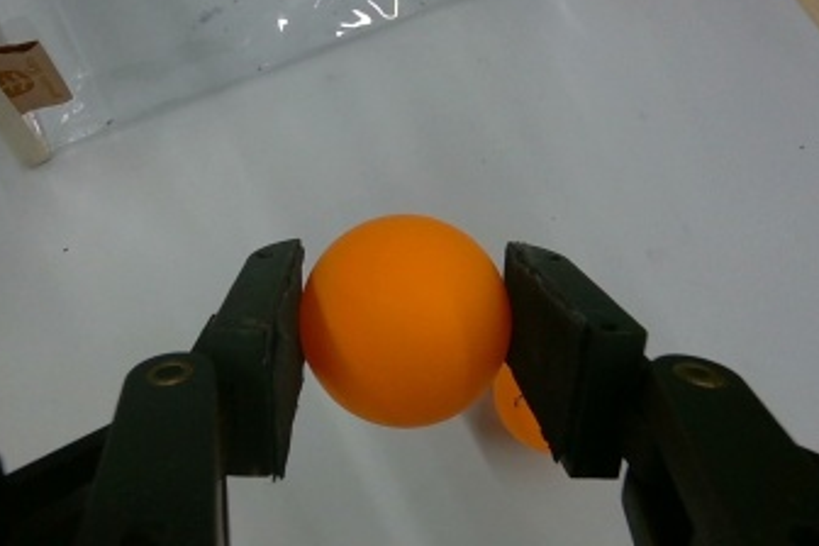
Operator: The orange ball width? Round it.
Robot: Maybe 3 cm.
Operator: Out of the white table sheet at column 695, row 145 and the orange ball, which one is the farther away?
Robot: The white table sheet, by depth.
